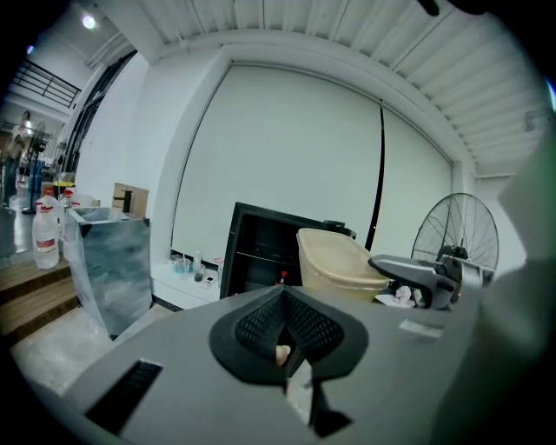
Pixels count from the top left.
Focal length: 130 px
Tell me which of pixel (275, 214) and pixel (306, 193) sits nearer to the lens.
Pixel (275, 214)
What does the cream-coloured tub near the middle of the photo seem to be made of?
It seems to be made of plastic.
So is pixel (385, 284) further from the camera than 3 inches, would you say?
Yes
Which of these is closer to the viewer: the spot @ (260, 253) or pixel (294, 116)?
The spot @ (260, 253)
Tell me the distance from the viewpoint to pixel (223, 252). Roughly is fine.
40 inches
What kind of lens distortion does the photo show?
Wide-angle fisheye distortion
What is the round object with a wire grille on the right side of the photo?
A fan
